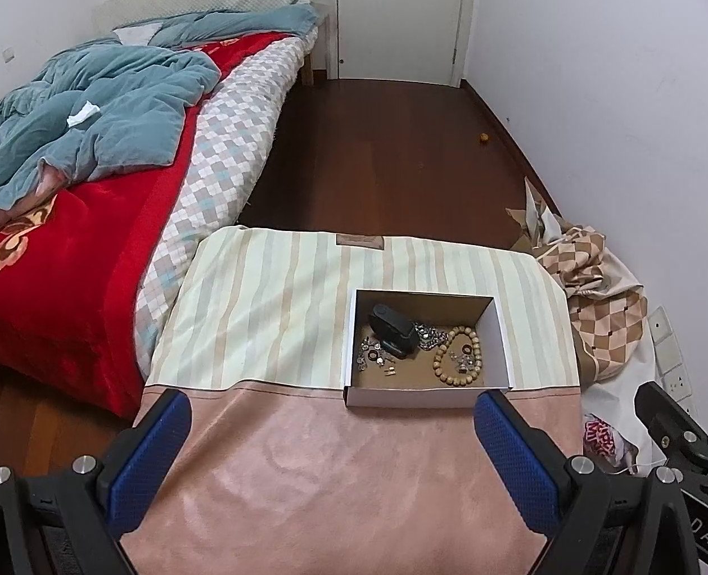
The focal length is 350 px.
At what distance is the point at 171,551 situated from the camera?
0.837ft

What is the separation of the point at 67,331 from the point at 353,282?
450mm

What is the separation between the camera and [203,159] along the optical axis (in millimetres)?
618

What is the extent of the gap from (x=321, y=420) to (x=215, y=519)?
6.70 inches

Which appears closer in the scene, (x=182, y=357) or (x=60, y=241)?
(x=182, y=357)

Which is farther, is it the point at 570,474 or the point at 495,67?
the point at 495,67

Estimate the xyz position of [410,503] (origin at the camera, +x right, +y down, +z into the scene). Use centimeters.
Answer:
(6.4, 23.2, 31.6)

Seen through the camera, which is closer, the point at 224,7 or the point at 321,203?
the point at 321,203

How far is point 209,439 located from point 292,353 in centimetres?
14.3

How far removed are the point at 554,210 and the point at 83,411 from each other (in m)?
1.803

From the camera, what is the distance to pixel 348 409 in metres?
0.379

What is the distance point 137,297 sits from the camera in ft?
1.339

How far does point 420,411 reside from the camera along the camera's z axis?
0.380 meters

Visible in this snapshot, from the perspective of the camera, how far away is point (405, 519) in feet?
1.002

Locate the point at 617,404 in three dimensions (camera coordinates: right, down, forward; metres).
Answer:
(0.642, 0.277, 0.618)

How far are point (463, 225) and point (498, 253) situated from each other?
74.1 centimetres

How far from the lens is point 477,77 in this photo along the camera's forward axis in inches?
70.59

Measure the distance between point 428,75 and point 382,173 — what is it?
123.5 centimetres

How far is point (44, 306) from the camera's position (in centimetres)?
37.8

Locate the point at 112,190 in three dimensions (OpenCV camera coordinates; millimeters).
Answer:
(-459, -190, 524)

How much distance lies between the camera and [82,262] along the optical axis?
410 mm

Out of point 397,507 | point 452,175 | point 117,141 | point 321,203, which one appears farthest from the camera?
point 452,175

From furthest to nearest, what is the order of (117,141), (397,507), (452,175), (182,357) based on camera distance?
(452,175) > (117,141) > (182,357) > (397,507)
